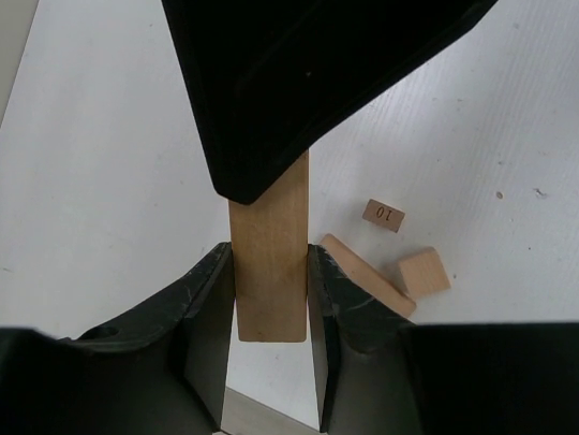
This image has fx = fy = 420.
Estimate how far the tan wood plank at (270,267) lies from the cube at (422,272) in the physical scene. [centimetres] Roughly 19.7 cm.
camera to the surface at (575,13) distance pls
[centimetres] Roughly 30.4 cm.
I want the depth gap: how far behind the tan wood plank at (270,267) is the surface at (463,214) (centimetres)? Roughly 18.6 cm.
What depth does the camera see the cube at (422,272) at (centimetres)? Roughly 30.6 cm.
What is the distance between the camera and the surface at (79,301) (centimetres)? Roughly 41.9 cm.
